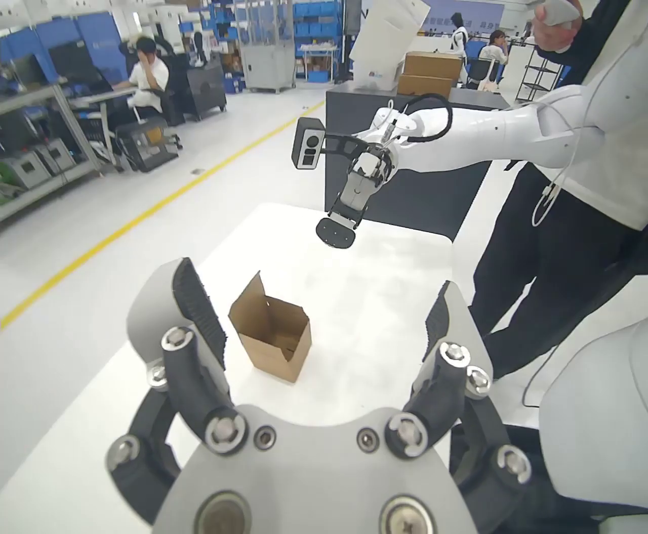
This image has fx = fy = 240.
From the viewpoint of this photo, the spot at pixel <252, 9> is 4.35 meters away.
The spot at pixel <280, 88> has a depth from the camera of 5.23 meters.
The z-distance from the camera to the spot at pixel <285, 12> is 4.47 meters.
With the spot at pixel <163, 405> set to zero depth, the spot at pixel <551, 190> sits at 0.46 meters.
Relative to the camera, the spot at pixel <155, 190> sits at a depth of 2.24 meters.
The camera is separated from the spot at pixel <158, 23> by 2.94 meters.
